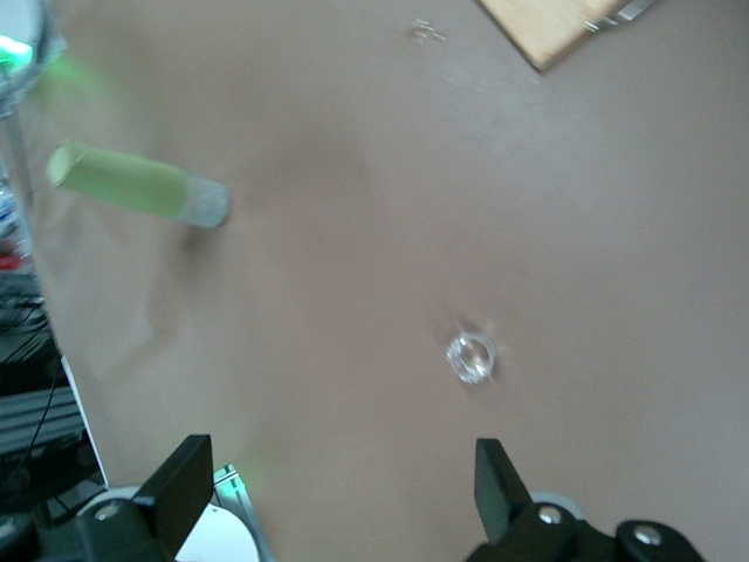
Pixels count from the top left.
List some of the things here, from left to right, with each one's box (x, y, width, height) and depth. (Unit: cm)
- light green cup: [47, 140, 184, 88], 54.0 cm
- clear glass: [173, 174, 59, 54], 65.4 cm
- small clear plastic object: [446, 330, 50, 54], 53.7 cm

